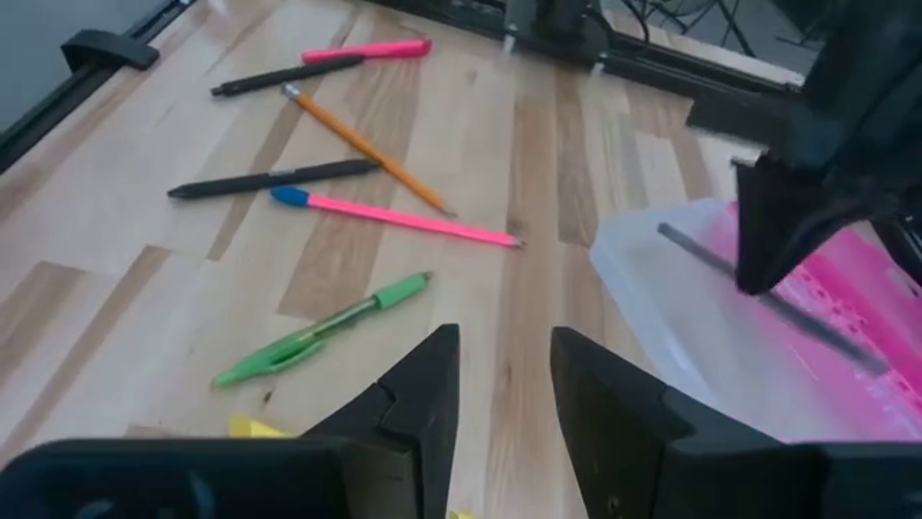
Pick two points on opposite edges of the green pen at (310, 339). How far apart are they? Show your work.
True size ≈ 13.1 cm
Opposite edges: (219, 385), (428, 281)
Size in pixels = √((428 - 219)² + (385 - 281)²) = 233 px
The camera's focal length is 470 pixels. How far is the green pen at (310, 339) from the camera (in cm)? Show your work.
Distance = focal length · true size / size in pixels = 470 · 13.1 / 233 = 26.4 cm
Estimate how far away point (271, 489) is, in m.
0.036
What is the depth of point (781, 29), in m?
3.335
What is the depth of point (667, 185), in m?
0.445
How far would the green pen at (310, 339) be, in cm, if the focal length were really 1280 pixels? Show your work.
Distance = focal length · true size / size in pixels = 1280 · 13.1 / 233 = 72.0 cm
